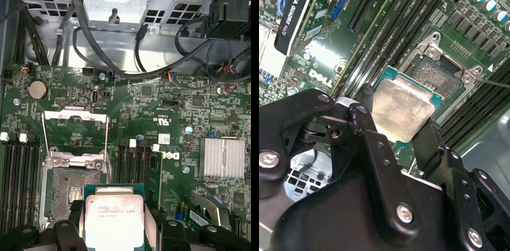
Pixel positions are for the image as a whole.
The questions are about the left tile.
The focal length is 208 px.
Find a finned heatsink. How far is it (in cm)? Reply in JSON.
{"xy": [221, 157], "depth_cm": 21.9}
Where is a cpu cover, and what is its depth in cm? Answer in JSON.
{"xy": [76, 114], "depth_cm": 23.0}
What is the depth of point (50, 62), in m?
0.253
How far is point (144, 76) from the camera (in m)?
0.226
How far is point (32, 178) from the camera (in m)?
0.226
